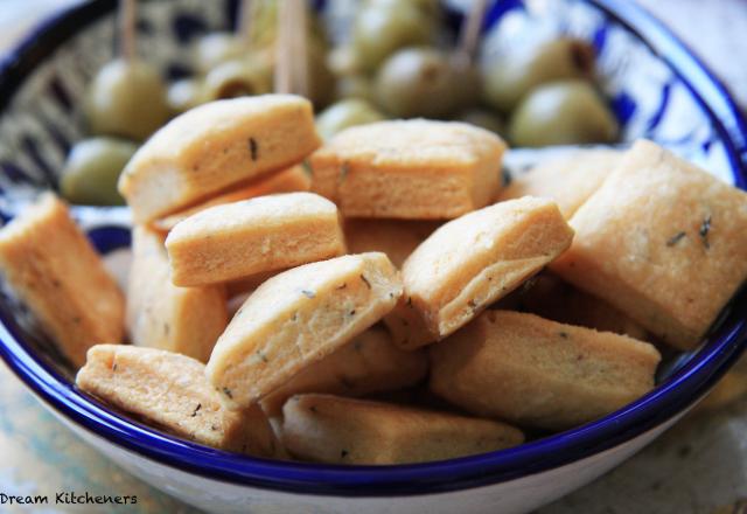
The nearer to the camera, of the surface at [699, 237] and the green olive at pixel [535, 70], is the surface at [699, 237].
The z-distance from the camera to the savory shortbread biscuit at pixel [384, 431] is 0.164 m.
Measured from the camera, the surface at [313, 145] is 0.186 m away.
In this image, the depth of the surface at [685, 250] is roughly 0.174 m.
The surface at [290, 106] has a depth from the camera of 0.182 m.
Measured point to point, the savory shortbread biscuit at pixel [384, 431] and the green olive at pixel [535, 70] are 0.121 m apart.
